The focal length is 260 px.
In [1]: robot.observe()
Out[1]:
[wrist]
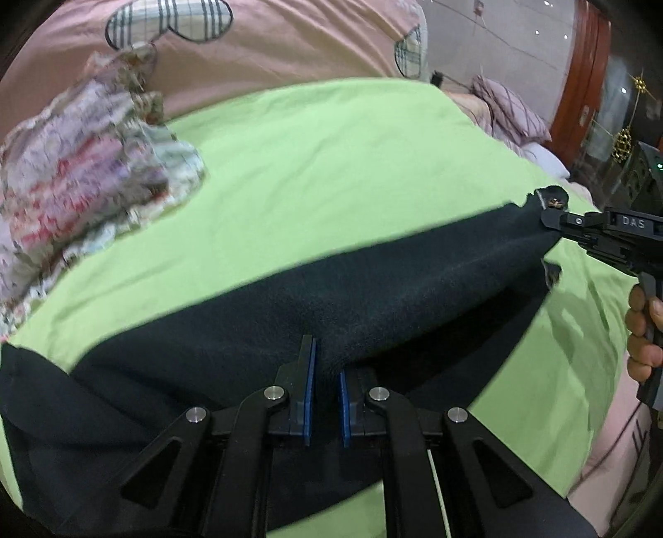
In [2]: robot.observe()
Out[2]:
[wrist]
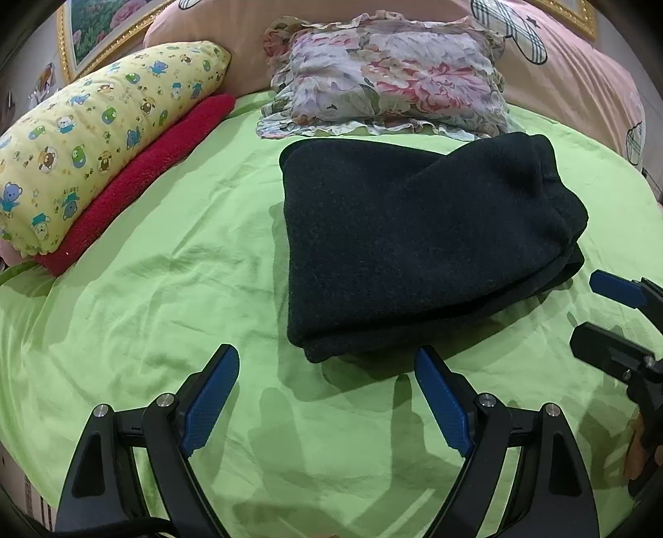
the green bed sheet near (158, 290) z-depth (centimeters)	17.0
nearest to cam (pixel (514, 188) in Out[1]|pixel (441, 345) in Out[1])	pixel (441, 345) in Out[1]
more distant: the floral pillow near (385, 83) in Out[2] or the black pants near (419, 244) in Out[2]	floral pillow
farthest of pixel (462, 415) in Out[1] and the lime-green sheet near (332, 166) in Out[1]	lime-green sheet near (332, 166) in Out[1]
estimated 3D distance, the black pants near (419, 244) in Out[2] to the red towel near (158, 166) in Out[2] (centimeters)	37.5
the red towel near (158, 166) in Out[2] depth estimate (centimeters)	29.3
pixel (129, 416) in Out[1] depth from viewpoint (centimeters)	11.0
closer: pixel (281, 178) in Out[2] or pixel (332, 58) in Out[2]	pixel (281, 178) in Out[2]
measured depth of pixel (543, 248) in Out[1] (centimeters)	13.3
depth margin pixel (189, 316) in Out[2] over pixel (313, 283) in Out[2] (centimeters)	4.9
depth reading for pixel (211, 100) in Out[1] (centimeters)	31.8
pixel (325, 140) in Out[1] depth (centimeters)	32.9
